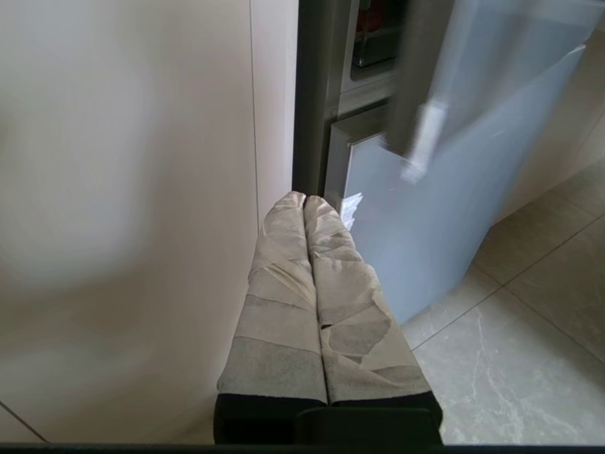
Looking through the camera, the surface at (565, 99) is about 46.5in away.
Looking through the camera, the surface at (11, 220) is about 17.1in away.
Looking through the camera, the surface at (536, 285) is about 55.2in away.
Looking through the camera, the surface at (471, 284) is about 54.7in away.
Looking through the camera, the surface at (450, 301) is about 52.8in away.
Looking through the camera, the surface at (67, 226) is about 18.9in away.
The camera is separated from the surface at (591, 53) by 42.8in.
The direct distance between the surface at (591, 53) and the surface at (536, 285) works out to 27.0in.
